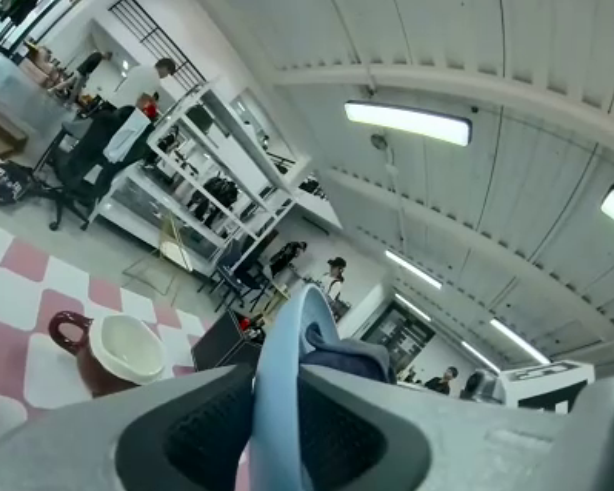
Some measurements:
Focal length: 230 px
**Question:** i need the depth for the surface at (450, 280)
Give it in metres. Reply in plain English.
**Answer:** Maybe 4.16 m.

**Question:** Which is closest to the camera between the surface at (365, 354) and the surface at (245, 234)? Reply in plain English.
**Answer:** The surface at (365, 354) is in front.

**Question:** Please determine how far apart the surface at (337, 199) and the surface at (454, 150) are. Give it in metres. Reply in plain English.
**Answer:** I get 2.80 m.

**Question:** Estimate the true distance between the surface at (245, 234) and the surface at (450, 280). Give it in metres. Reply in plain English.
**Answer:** I get 3.83 m.

